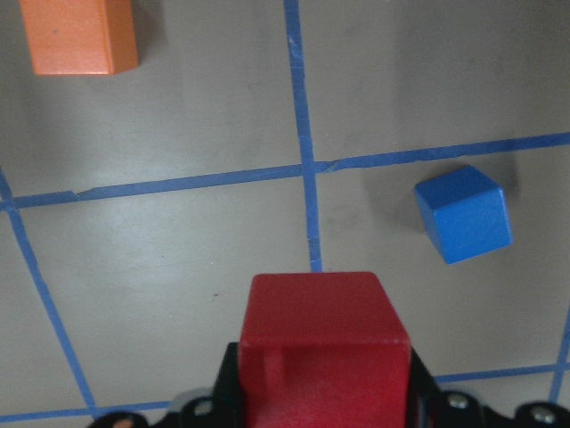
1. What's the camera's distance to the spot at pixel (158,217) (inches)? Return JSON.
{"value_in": 13.5}
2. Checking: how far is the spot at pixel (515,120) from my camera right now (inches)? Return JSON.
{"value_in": 12.4}
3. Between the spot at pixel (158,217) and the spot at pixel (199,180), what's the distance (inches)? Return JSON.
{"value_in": 1.9}
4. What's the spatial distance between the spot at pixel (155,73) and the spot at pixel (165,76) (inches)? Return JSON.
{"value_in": 0.3}
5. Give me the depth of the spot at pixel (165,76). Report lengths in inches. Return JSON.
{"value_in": 11.8}
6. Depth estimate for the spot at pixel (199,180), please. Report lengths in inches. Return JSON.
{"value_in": 13.0}
